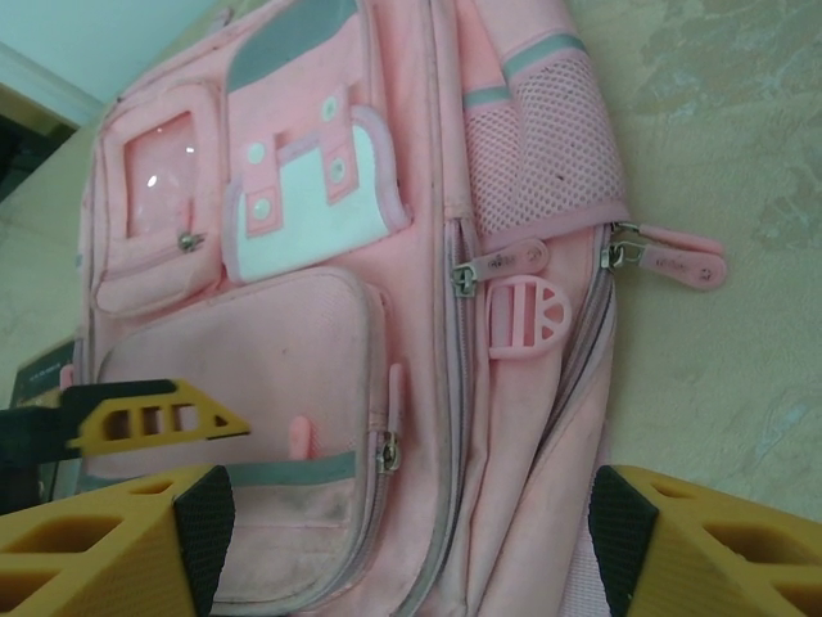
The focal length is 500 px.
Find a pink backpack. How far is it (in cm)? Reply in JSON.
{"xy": [355, 205], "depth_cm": 23.7}
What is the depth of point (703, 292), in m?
0.197
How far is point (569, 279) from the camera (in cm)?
19.6
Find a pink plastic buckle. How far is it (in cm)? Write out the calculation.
Location: (527, 309)
Opposite edges: (487, 318), (571, 314)
Size in the image = √((571 - 487)² + (318 - 314)²) = 84 px
Real size ≈ 3.4 cm
Depth = focal length · real size / size in the image = 500 · 3.4 / 84 = 20.2 cm
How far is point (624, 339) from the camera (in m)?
0.207
